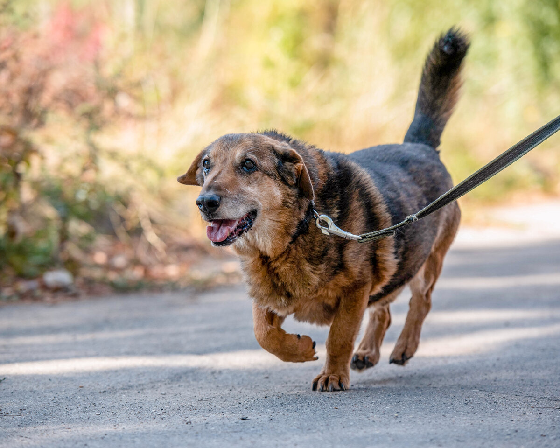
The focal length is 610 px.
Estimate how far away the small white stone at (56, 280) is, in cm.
702.7
